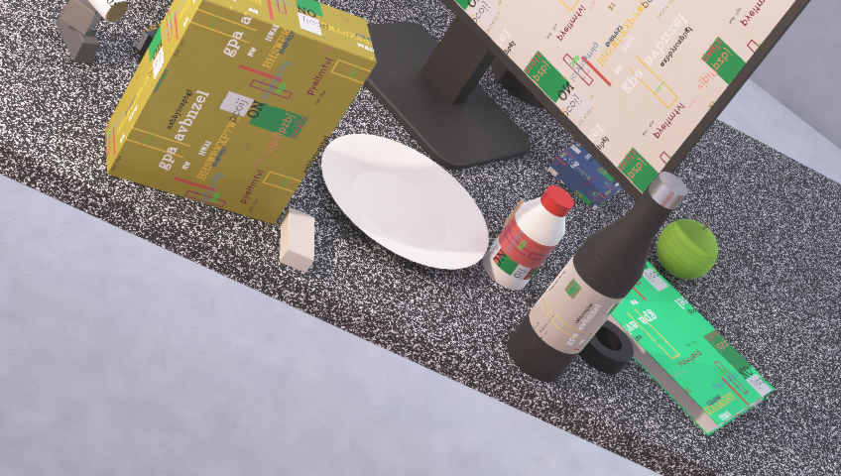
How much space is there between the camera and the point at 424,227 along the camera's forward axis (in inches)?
64.02

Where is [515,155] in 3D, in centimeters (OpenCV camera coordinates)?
(10.4, -9.1, 182.1)

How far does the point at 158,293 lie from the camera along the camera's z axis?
8.346 feet

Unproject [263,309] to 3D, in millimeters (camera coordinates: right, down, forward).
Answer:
(-250, 115, 2645)

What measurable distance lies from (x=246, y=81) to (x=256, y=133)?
56 millimetres

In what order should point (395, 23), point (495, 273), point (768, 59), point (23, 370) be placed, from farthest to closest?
point (768, 59)
point (23, 370)
point (395, 23)
point (495, 273)

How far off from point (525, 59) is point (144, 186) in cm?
47.7

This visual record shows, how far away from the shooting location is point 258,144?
4.730 feet

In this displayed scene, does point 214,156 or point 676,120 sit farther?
point 676,120

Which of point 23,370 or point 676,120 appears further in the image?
point 23,370

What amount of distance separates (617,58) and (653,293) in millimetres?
250

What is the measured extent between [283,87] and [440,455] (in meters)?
1.299

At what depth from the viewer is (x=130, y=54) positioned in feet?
5.217

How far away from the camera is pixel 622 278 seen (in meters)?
1.472

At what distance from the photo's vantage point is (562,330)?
1.509 meters

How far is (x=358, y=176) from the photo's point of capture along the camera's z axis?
163.2cm

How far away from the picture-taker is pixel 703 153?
2.088 m

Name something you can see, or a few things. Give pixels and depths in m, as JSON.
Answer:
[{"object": "block", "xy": [297, 240], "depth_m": 1.478}, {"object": "box", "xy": [238, 100], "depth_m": 1.407}]
